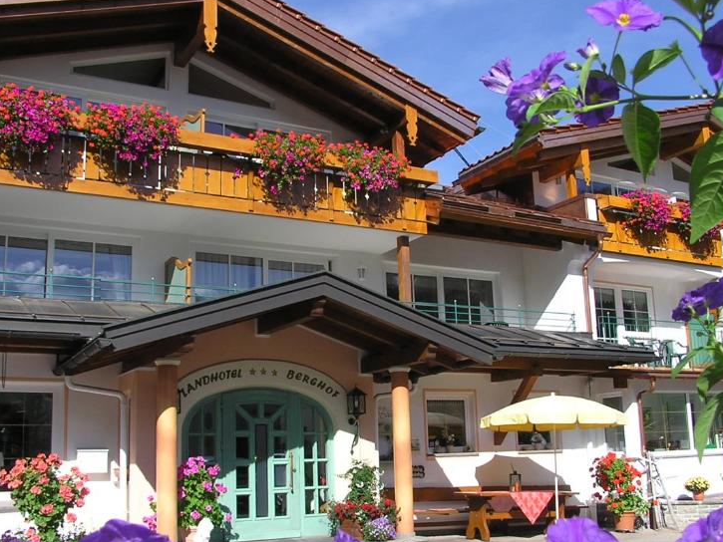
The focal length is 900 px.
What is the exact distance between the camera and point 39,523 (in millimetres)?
10660

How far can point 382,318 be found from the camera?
13081 mm

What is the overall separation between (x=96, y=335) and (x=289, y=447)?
415 centimetres

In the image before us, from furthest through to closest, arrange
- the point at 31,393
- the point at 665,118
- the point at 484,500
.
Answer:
the point at 665,118 → the point at 484,500 → the point at 31,393

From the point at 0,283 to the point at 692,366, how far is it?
1217 centimetres

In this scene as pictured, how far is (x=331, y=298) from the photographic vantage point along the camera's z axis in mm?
12764

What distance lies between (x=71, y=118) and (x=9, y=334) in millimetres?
3452

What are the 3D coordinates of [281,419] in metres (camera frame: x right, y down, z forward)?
(-1.28, 2.39, 14.28)

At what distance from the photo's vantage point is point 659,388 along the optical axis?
64.5ft

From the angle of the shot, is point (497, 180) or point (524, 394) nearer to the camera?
point (524, 394)

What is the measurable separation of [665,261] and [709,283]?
18935 mm

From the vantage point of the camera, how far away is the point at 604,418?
15.1 metres

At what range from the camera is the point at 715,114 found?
117cm

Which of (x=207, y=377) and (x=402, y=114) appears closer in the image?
(x=207, y=377)

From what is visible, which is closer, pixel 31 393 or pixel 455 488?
pixel 31 393

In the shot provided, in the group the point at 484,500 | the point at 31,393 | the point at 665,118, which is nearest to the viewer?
the point at 31,393

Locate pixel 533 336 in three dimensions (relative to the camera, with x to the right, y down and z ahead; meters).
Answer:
(3.35, 1.28, 17.41)

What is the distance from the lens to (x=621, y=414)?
1543 cm

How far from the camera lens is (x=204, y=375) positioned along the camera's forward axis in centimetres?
1367

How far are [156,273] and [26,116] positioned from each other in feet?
11.3

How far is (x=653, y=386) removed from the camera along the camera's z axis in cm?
1828

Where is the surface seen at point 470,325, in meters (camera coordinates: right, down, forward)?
(2.15, 1.07, 17.60)

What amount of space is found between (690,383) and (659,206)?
3.97 m
